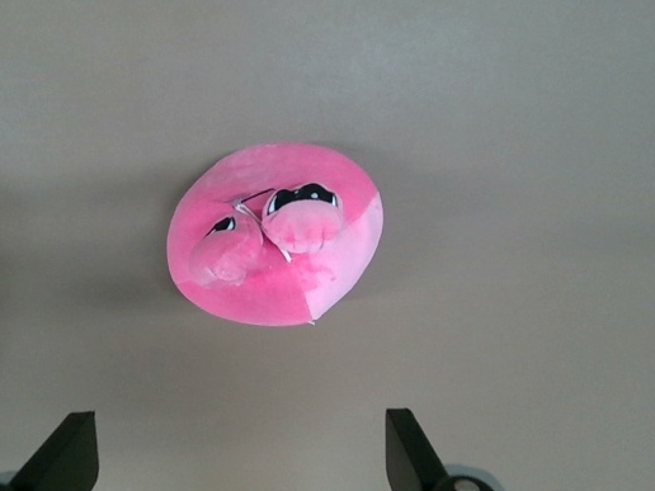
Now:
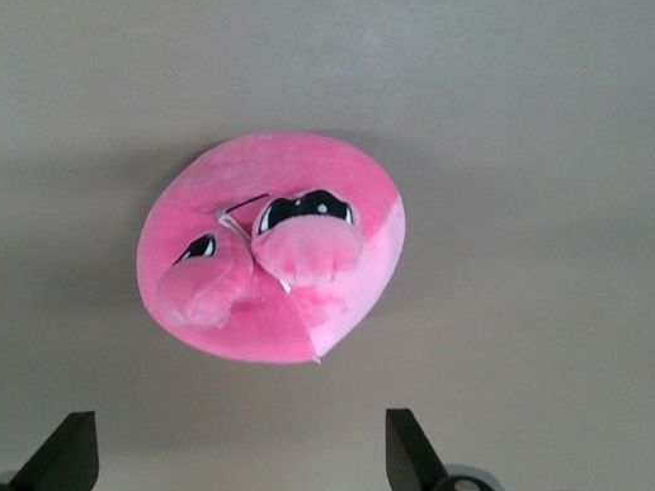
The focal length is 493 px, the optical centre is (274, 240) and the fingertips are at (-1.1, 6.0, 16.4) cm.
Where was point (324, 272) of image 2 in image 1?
[315, 240]
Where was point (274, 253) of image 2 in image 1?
[279, 227]
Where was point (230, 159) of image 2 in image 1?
[243, 162]
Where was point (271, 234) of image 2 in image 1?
[276, 214]
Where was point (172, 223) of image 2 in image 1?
[197, 212]
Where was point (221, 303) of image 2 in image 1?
[240, 263]
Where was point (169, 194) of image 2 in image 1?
[194, 190]
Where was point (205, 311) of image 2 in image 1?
[228, 268]
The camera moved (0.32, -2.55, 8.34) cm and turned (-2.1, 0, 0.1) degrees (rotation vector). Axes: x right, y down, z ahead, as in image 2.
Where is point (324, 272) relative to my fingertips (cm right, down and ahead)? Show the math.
Same point in image 1: (315, 240)
Lens distortion: small
Corrected for the turn = (315, 240) rotated by (2.1, 0, -0.1) degrees = (315, 222)
Shift in y = 222 - 272 = -50 px
Pixels from centre = 222 - 240 = -18 px
Depth = (focal length * move down - pixels from centre * move ahead) / shift = (493 * (-2.55) - (-18) * 8.34) / (-50) = (-1257.15 - (-150.12)) / (-50) = -1107.03 / (-50) = 22.1 cm
Right of the camera = (x - centre x) * depth / focal length = (324 - 274) * 22.1 / 493 = 2.2 cm
Down from the camera = (y - centre y) * depth / focal length = (272 - 240) * 22.1 / 493 = 1.4 cm
Offset = (right, down, depth) - fingertips = (2.2, 1.4, 22.1) - (-1.1, 6.0, 16.4) = (3.3, -4.6, 5.7) cm
Between the fingers? no
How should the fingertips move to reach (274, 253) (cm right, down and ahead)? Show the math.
Same point in image 1: (279, 227)
Lens distortion: small
Corrected for the turn = (279, 227) rotated by (2.1, 0, -0.1) degrees = (279, 209)
Shift in y = 209 - 253 = -44 px
Pixels from centre = 209 - 240 = -31 px
Depth = (focal length * move down - pixels from centre * move ahead) / shift = (493 * (-2.55) - (-31) * 8.34) / (-44) = (-1257.15 - (-258.54)) / (-44) = -998.61 / (-44) = 22.7 cm
Right of the camera = (x - centre x) * depth / focal length = (274 - 274) * 22.7 / 493 = 0.0 cm
Down from the camera = (y - centre y) * depth / focal length = (253 - 240) * 22.7 / 493 = 0.6 cm
Offset = (right, down, depth) - fingertips = (0.0, 0.6, 22.7) - (-1.1, 6.0, 16.4) = (1.1, -5.4, 6.3) cm
Between the fingers? no
